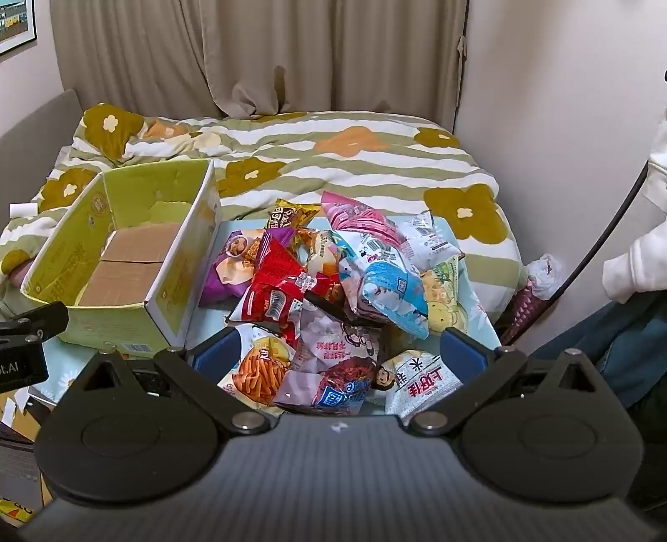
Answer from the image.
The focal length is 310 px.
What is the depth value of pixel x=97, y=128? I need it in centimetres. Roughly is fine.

Somewhere near 95 cm.

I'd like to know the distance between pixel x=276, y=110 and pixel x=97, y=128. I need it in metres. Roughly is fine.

Roughly 0.87 m in a straight line.

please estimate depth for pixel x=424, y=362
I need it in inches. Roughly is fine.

Maybe 11 in.

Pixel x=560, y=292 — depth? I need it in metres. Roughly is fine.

I'd say 0.61 m.

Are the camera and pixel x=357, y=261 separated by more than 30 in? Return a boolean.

False

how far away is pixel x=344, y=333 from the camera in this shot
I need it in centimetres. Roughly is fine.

Around 28 cm.

